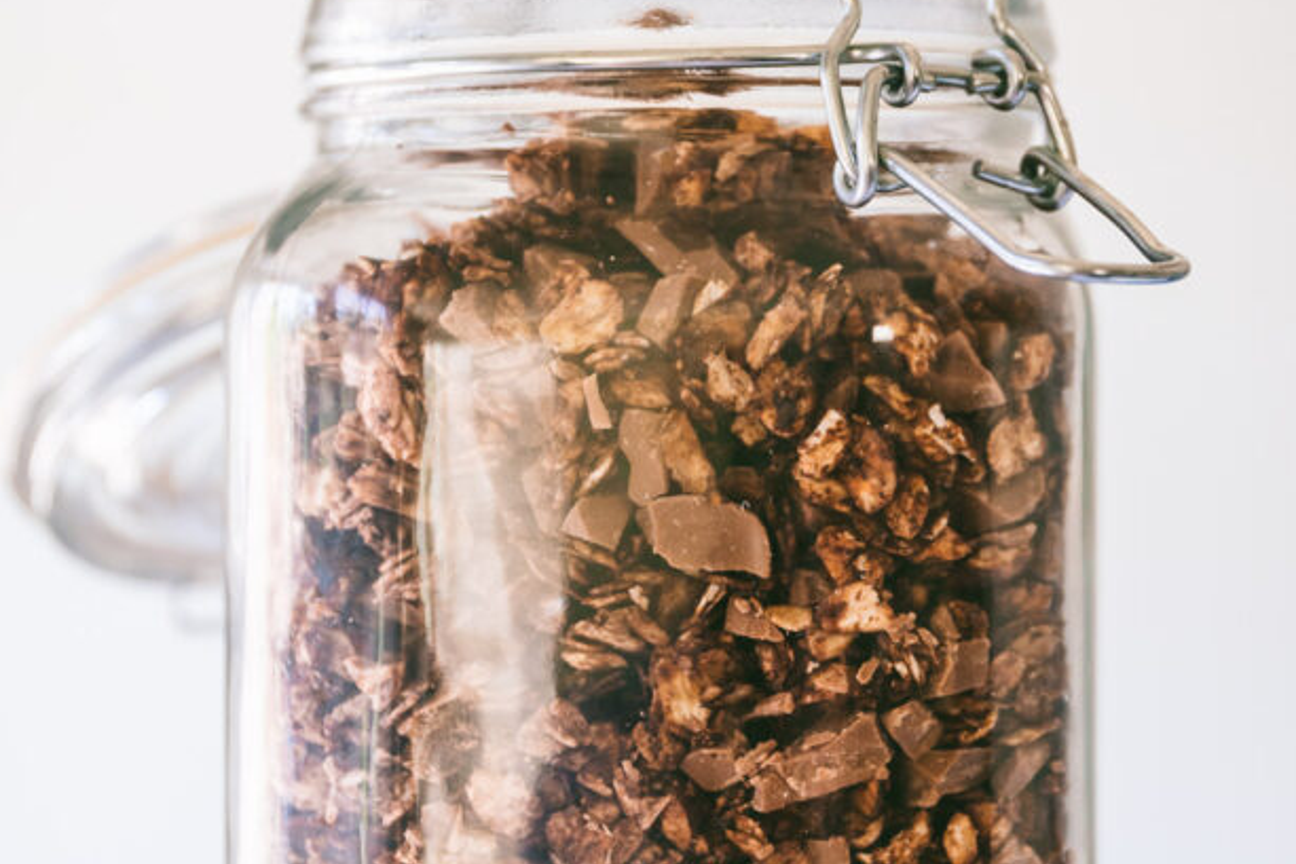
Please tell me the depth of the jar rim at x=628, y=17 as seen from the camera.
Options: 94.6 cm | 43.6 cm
43.6 cm

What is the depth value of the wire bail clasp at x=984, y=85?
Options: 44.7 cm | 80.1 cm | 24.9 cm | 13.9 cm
44.7 cm

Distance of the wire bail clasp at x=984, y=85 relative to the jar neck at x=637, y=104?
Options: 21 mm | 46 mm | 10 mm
46 mm

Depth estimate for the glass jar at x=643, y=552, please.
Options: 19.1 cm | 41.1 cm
41.1 cm

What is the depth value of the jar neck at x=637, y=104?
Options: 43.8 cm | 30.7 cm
43.8 cm

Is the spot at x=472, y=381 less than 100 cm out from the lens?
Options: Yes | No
Yes

